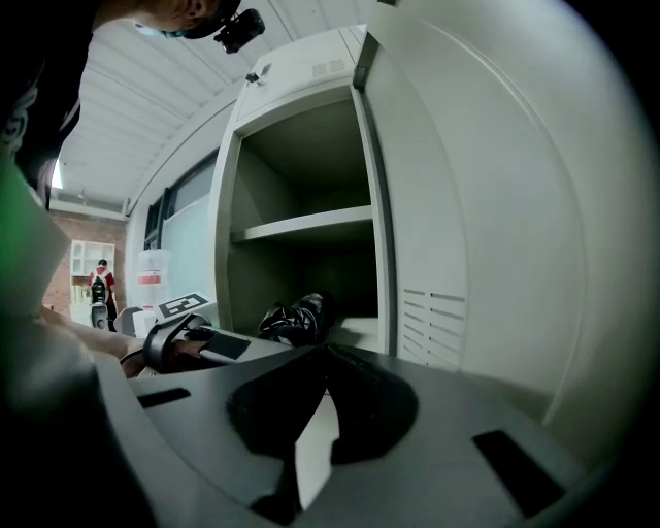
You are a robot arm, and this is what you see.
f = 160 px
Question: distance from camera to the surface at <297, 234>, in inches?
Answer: about 10.7 inches

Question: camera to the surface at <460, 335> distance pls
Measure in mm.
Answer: about 66 millimetres

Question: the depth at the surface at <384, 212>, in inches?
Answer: about 6.1 inches

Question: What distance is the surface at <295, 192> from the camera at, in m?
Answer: about 0.540 metres

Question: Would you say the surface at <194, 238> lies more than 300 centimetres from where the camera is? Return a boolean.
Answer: false

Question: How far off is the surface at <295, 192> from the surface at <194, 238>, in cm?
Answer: about 165.1 centimetres

